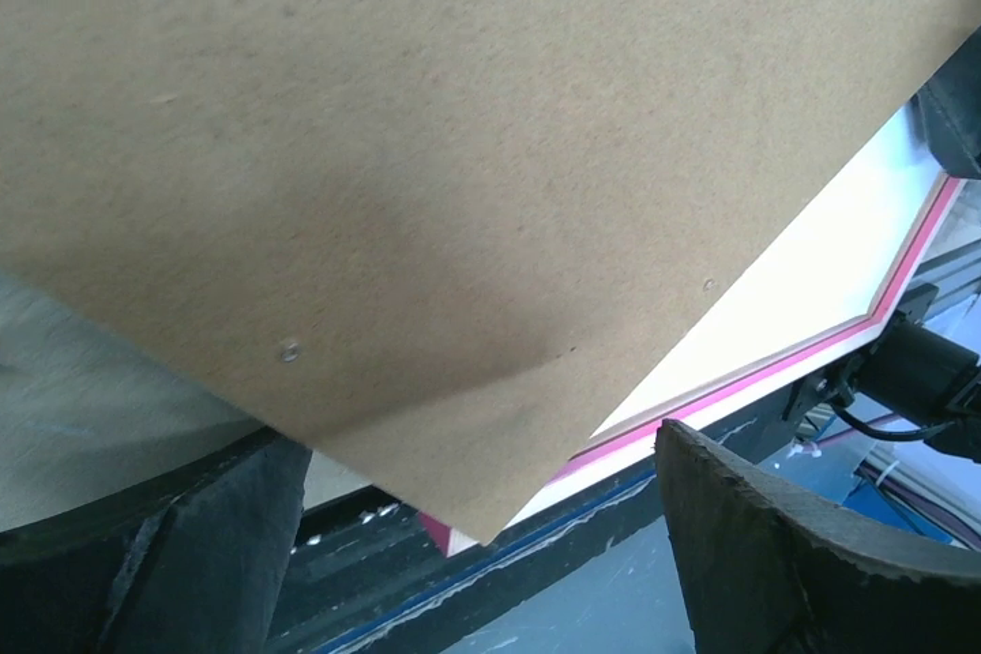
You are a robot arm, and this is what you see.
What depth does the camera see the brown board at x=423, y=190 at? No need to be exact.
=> 5 in
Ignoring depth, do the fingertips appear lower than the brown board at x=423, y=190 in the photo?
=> yes
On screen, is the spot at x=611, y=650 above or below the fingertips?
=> below
